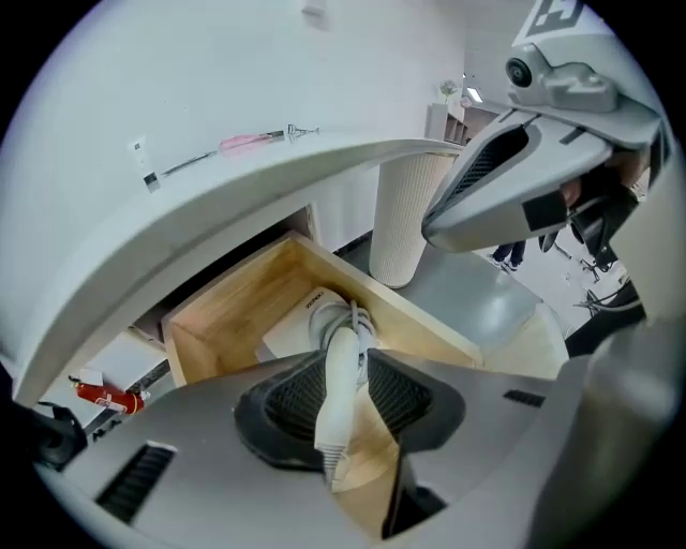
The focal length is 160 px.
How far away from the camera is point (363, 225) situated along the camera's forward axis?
1105 millimetres

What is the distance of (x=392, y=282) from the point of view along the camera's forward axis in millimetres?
902

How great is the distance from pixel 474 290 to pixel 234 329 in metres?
1.264

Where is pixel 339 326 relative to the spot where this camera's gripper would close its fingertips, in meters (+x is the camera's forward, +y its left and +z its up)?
(0.046, 0.013, -0.002)

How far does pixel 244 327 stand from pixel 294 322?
12.5cm

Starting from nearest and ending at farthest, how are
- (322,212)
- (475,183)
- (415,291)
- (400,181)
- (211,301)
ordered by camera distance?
(475,183)
(211,301)
(400,181)
(322,212)
(415,291)

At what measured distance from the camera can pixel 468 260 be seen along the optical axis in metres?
1.095

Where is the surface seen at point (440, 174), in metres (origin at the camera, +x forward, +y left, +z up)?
(0.474, -0.337, 0.345)

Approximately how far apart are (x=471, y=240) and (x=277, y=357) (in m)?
0.176

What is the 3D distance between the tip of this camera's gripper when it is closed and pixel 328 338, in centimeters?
4.6

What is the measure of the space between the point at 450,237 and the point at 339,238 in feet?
3.122

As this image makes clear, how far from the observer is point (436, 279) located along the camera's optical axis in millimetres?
985

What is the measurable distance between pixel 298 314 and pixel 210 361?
0.149 metres

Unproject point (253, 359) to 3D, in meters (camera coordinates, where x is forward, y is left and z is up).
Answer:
(0.195, 0.129, -0.125)

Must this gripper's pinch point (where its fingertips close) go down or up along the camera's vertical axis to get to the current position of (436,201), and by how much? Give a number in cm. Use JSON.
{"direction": "up", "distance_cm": 9.8}

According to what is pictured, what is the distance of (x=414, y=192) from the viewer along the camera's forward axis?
523 mm

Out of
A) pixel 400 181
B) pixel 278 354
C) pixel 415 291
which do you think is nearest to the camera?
pixel 278 354

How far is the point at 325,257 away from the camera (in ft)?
0.631

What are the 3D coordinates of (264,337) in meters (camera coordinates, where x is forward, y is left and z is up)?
(0.157, 0.087, -0.071)

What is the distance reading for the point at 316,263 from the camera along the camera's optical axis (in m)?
0.208

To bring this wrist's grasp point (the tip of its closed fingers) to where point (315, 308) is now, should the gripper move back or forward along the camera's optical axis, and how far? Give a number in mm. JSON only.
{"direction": "forward", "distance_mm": 62}

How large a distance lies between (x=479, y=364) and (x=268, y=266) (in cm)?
26.8

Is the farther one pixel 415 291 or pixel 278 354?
pixel 415 291

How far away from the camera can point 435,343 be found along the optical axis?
0.138m

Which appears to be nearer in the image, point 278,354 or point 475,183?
point 475,183

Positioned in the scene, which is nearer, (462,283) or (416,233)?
(416,233)

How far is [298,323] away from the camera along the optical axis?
160 millimetres
